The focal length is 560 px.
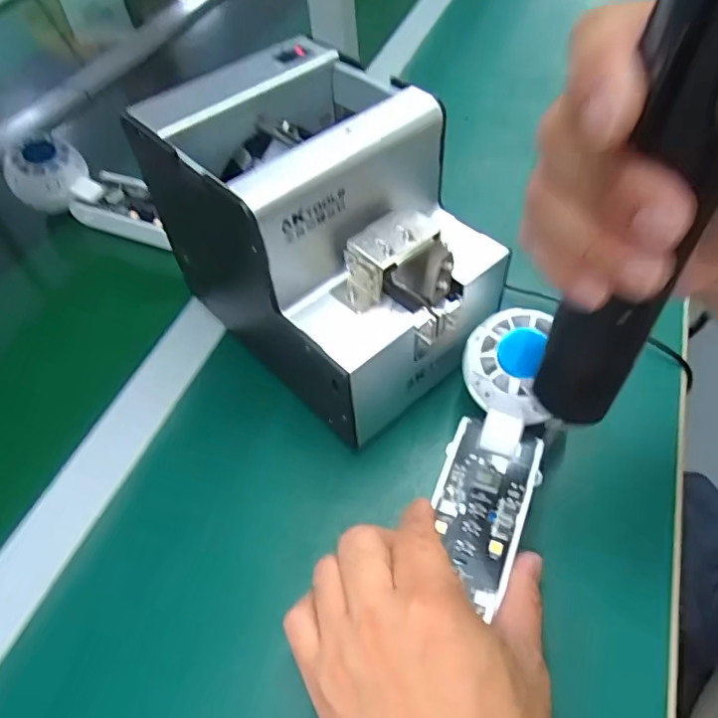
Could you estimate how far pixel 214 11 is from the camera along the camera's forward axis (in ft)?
3.729

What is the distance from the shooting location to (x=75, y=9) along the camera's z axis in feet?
3.513

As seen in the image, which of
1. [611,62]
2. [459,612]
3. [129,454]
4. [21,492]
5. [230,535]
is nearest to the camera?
[611,62]

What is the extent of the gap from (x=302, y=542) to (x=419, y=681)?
5.11 inches

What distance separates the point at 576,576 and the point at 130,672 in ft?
0.739

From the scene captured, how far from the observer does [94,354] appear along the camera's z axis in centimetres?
68.4

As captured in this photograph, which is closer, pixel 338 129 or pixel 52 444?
pixel 338 129

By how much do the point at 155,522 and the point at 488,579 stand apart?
0.181 m

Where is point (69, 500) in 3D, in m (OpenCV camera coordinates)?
(-0.178, 0.087, 0.342)

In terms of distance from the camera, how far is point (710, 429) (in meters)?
0.505

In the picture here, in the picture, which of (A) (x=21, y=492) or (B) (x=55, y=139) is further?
(A) (x=21, y=492)

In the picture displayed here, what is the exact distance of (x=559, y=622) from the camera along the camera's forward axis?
0.274m

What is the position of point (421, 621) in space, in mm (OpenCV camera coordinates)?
(22, 94, 200)

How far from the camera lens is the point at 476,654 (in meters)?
0.197

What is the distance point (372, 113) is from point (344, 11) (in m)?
0.242

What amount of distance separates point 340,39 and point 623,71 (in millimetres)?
409

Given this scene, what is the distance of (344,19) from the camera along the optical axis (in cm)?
46.6

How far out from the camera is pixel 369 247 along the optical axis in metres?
0.281

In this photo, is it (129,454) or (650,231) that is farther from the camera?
(129,454)

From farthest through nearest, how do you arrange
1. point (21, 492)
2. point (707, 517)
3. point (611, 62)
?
point (21, 492) → point (707, 517) → point (611, 62)

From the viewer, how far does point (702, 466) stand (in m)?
0.512

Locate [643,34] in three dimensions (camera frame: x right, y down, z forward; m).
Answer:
(0.076, -0.086, 0.148)

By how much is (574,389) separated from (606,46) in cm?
12.6
